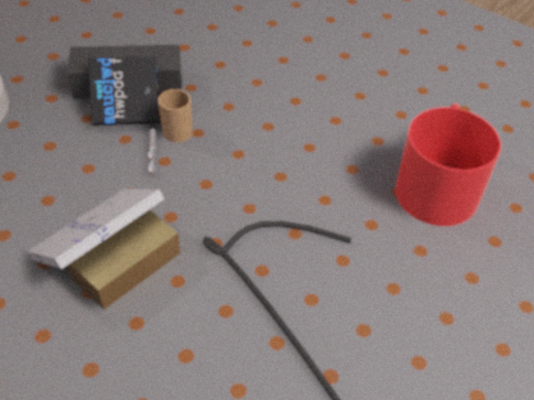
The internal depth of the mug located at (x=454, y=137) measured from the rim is 7 centimetres.
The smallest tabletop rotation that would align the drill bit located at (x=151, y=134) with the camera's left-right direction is 84 deg.
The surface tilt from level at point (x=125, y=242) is 0 deg.
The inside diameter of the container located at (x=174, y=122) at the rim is 3 centimetres.
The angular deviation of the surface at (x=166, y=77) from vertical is 2 deg.
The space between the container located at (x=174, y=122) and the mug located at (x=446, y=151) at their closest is 23 centimetres.
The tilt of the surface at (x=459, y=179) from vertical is 0 deg.
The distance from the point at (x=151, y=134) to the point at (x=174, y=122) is 3 centimetres.
